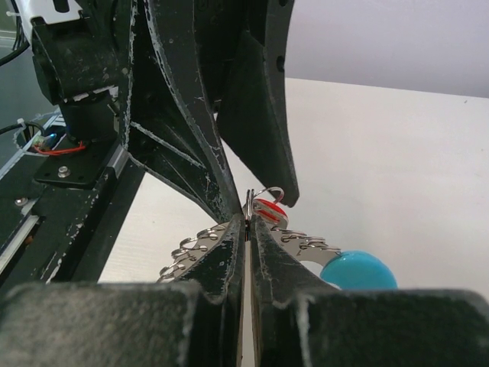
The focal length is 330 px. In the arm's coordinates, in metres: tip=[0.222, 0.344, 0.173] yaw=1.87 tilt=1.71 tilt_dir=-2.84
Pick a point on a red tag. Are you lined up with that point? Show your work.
Red tag: at (269, 208)
Going straight down, the gripper lands at: (239, 356)
Offset right in the image ≈ 0.013 m
Offset up in the image ≈ 0.022 m
Image right, in the arm's axes = (cos(yaw), sin(yaw)) = (cos(1.87), sin(1.87)) = (-0.295, 0.956)
Image up, in the arm's axes = (-sin(yaw), cos(yaw)) = (-0.956, -0.295)
Move = offset right · image right + offset up · image up = 0.013 · (-0.295, 0.956) + 0.022 · (-0.956, -0.295) = (-0.025, 0.006) m
Goal = tip + move = (0.222, 0.344) + (-0.025, 0.006) = (0.197, 0.350) m
Length of the move = √((-0.025)² + 0.006²) = 0.026 m
Lined up (within 0.02 m)? 0.026 ≥ 0.02, so no
